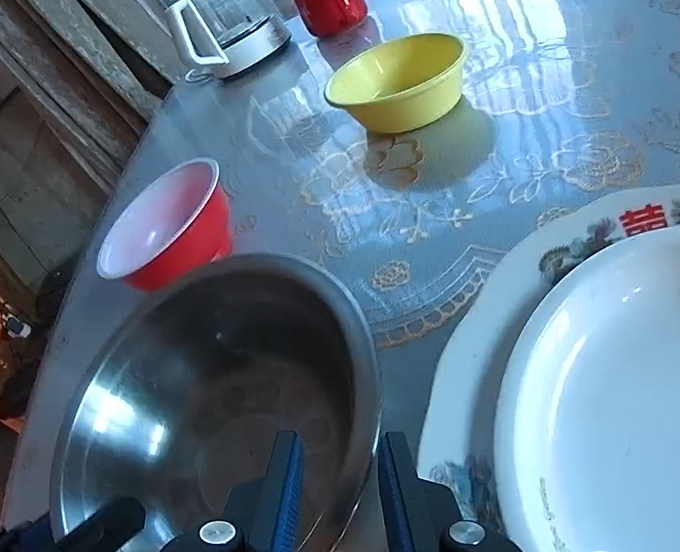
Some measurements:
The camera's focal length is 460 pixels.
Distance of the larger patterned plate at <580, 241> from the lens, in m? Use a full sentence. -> The z-distance from the camera to the larger patterned plate at <580, 241> is 0.16 m.
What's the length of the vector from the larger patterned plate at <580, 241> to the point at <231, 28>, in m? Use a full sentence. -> The real-world distance between the larger patterned plate at <580, 241> and the point at <231, 28> is approximately 0.67 m.
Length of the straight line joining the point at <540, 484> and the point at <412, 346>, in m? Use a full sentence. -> The distance of the point at <540, 484> from the point at <412, 346> is about 0.10 m.
